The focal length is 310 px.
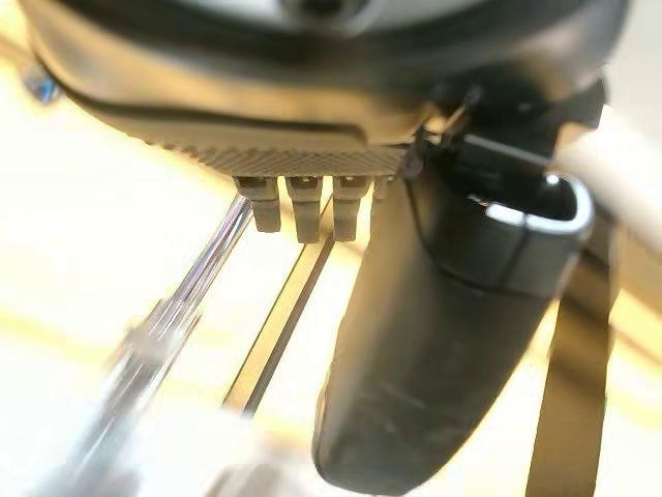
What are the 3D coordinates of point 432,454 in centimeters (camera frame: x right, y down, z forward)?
(2.1, 4.5, 7.4)

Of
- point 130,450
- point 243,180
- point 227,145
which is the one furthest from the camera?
point 130,450

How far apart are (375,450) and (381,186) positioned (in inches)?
3.10

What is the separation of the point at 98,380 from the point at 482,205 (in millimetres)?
274

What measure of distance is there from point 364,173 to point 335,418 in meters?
0.064

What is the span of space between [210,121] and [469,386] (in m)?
0.069

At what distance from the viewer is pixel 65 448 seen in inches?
7.80

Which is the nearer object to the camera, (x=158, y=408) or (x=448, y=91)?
(x=448, y=91)

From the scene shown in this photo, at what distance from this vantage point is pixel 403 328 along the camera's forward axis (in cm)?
6.0

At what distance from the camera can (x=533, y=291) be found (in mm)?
51

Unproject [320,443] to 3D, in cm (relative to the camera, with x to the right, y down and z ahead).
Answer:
(-0.7, 5.3, 9.2)

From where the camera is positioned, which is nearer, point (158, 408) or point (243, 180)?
point (243, 180)

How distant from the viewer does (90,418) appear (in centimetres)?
21.0

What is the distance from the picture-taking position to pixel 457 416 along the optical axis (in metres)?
0.066

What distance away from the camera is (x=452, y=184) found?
0.050m

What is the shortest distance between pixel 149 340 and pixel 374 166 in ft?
0.722

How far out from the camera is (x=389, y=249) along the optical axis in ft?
0.200

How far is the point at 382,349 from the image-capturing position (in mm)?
65

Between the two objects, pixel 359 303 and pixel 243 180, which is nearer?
pixel 359 303

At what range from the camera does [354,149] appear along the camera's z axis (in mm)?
64

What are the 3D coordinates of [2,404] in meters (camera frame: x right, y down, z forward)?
(-0.212, 0.088, 0.190)

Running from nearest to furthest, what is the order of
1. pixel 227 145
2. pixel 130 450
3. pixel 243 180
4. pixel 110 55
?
pixel 110 55 → pixel 227 145 → pixel 243 180 → pixel 130 450
